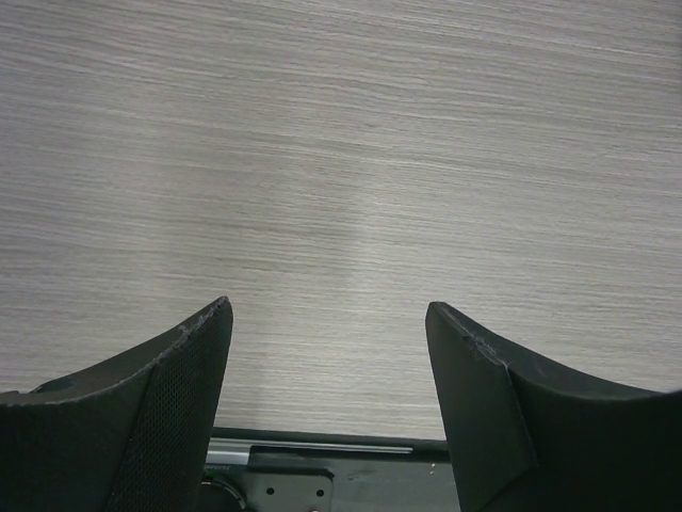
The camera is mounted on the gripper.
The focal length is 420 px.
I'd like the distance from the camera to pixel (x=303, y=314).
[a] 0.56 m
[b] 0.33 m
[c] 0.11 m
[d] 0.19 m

b

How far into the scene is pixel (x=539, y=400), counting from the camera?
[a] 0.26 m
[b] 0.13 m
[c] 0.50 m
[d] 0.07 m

d

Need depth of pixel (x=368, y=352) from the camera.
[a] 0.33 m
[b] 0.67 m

a

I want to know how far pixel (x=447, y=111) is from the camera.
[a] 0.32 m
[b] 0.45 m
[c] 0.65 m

a

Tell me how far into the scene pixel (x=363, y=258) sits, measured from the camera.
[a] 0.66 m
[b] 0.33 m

b

